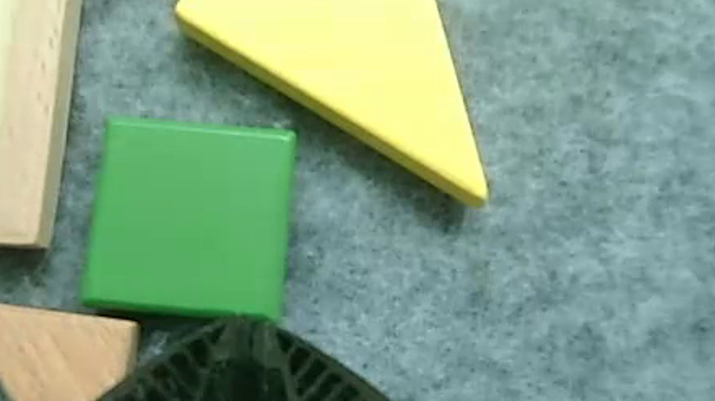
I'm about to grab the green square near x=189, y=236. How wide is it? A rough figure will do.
3 cm
